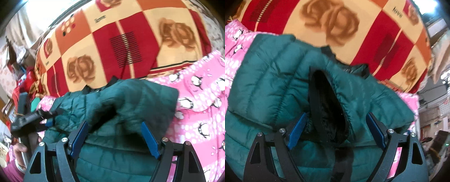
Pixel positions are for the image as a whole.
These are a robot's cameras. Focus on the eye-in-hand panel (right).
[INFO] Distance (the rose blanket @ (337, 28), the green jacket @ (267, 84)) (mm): 250
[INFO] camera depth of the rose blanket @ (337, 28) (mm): 220
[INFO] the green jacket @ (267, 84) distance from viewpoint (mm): 93
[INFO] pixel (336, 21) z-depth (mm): 206
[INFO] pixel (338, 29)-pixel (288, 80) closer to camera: pixel (288, 80)
